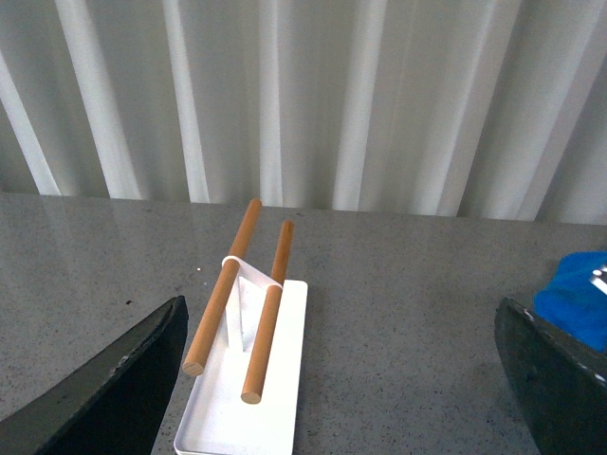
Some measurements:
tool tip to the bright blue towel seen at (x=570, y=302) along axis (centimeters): 24.4
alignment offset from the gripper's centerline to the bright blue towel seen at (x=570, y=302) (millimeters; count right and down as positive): +289, +206
